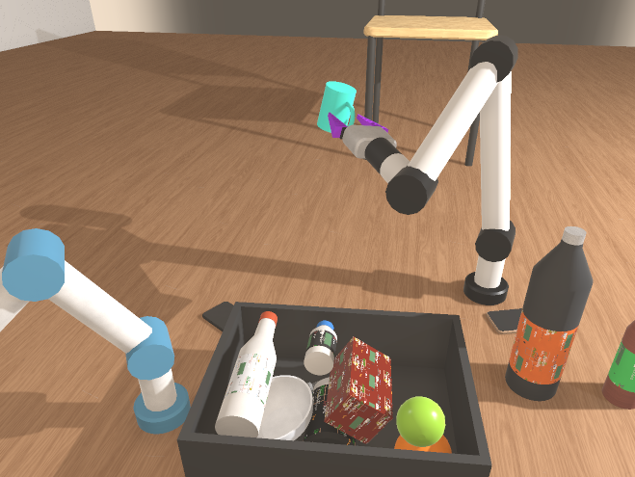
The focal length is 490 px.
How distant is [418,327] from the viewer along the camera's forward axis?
864 mm

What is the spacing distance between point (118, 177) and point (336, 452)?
1.40 m

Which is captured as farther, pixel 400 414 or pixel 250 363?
pixel 250 363

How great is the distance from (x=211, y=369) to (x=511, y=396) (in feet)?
1.69

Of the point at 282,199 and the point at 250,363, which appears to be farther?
the point at 282,199

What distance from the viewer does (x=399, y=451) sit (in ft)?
2.02

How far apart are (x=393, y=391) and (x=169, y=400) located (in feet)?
1.24

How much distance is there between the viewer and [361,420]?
2.211 feet

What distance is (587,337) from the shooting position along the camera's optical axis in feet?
3.22

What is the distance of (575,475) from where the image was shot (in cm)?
71.4

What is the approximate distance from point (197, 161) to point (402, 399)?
51.61 inches

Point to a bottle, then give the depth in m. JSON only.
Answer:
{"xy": [549, 318], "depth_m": 0.757}

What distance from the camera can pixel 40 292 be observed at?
61.3 cm

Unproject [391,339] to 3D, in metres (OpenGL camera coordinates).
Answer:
(0.134, -0.183, -0.884)

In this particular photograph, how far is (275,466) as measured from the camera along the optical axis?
25.32 inches

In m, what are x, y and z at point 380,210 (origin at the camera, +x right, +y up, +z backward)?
(0.190, 0.084, -1.494)

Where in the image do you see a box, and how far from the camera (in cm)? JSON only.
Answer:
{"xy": [359, 391], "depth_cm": 67.3}

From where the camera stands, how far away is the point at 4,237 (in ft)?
4.46
